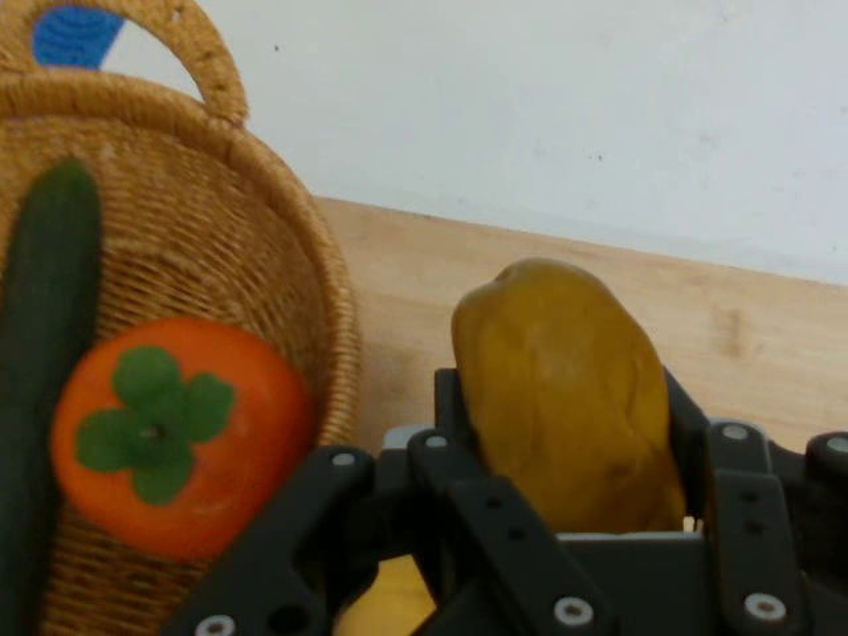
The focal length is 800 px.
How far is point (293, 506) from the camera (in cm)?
12.6
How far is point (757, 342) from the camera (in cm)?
35.9
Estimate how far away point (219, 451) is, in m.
0.27
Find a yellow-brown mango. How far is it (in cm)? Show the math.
Position in the image: (567, 398)
Edge pixels: (469, 416), (665, 384)
Apparent size = sqrt((665 - 469)^2 + (416 - 384)^2) = 199 px
Physical size ≈ 4.1 cm
Distance = focal length * physical size / apparent size = 800 * 4.1 / 199 = 16.5 cm
